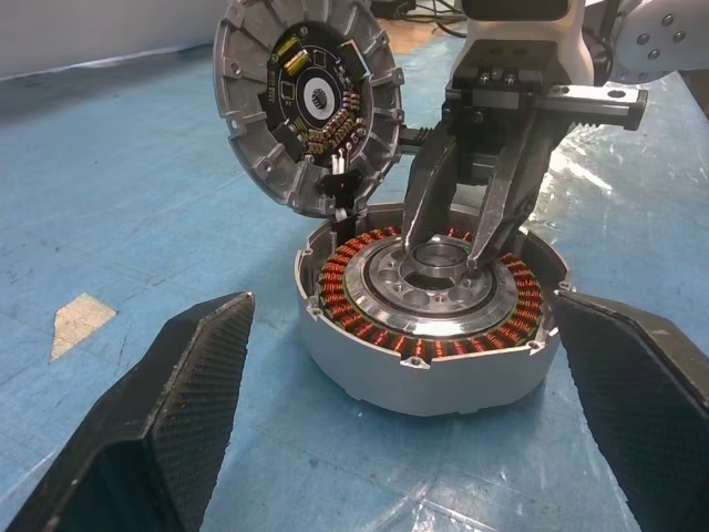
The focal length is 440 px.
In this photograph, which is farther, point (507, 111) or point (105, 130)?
point (105, 130)

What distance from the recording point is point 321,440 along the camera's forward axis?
0.14 m

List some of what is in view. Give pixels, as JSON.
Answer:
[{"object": "central bearing ring", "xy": [433, 256]}]

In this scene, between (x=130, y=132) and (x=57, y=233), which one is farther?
(x=130, y=132)

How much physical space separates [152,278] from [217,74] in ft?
0.39

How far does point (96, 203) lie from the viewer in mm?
276

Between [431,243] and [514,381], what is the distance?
59mm

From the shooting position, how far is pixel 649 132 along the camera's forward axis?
353 mm

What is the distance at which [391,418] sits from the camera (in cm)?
14.4

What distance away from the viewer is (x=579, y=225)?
23.8cm

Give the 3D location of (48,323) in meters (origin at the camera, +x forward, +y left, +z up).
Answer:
(0.188, 0.134, -0.023)

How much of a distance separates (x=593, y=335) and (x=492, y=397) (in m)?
0.06

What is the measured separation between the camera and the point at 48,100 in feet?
1.52

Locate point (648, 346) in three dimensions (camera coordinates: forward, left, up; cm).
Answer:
(7.0, -4.7, -1.2)

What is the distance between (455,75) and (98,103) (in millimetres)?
431

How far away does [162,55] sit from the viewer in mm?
676

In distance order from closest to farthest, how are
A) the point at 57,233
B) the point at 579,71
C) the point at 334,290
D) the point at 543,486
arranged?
the point at 543,486, the point at 334,290, the point at 579,71, the point at 57,233

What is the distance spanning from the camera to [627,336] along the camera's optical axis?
2.91 inches
